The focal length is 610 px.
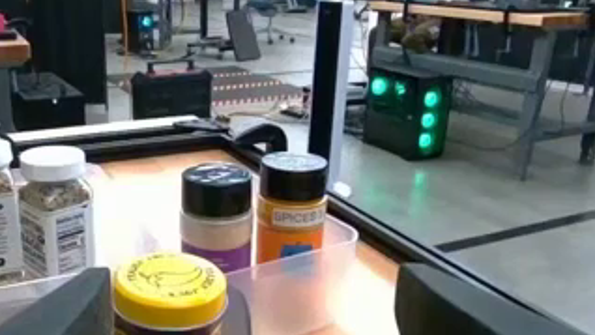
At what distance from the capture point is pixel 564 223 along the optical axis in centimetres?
318.4

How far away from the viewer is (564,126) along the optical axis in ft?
14.094

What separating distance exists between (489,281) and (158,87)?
3.010 metres

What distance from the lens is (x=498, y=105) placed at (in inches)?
198.03

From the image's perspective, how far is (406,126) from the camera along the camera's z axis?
4.321 m

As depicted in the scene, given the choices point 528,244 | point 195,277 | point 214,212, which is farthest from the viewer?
point 528,244

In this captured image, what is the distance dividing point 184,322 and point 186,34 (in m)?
5.237

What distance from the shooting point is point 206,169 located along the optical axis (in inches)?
15.74

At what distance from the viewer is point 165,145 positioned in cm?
85.1

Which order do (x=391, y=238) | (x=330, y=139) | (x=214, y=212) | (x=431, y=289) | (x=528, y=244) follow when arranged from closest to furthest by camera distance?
1. (x=431, y=289)
2. (x=214, y=212)
3. (x=391, y=238)
4. (x=528, y=244)
5. (x=330, y=139)

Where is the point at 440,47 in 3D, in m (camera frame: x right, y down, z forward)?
(0.960, -0.822, 4.498)

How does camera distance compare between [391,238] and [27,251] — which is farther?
[391,238]

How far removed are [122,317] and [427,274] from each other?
0.572ft

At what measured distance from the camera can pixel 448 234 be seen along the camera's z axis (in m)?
2.966

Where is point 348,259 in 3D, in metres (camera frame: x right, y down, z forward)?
(0.033, 0.063, 0.426)

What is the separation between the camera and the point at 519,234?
302.3cm

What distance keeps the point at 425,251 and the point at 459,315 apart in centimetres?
43.1

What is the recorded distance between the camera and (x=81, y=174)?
41.4 centimetres

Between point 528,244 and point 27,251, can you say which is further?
point 528,244

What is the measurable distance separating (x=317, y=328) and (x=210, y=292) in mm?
176

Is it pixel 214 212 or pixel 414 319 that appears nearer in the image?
pixel 414 319

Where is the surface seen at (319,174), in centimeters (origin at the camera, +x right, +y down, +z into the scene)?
(1.3, 0.5, 42.1)

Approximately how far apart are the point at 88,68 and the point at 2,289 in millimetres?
3693
